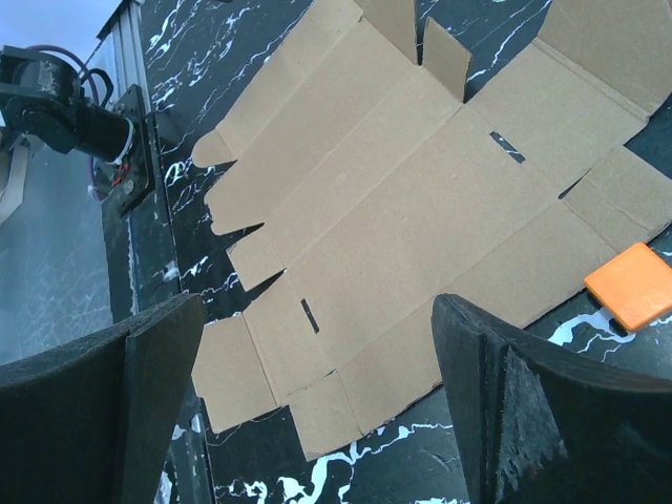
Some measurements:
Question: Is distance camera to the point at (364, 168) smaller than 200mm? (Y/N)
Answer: N

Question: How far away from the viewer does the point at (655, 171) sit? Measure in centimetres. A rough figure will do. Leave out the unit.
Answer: 20

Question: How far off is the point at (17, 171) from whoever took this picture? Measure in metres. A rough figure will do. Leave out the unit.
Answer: 0.79

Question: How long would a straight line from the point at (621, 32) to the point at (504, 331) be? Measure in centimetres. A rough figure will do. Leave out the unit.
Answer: 20

